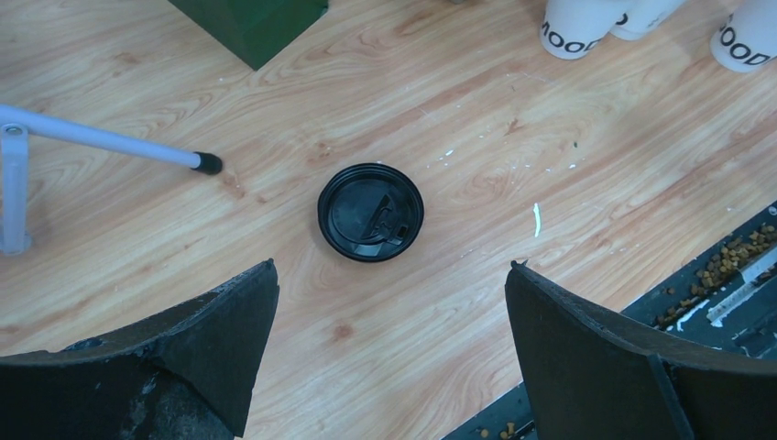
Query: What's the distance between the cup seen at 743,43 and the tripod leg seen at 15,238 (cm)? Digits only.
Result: 69.6
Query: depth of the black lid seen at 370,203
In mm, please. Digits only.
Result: 359
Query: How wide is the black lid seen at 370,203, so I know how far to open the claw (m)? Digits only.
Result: 0.091
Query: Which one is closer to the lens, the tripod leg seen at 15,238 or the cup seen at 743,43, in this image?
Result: tripod leg
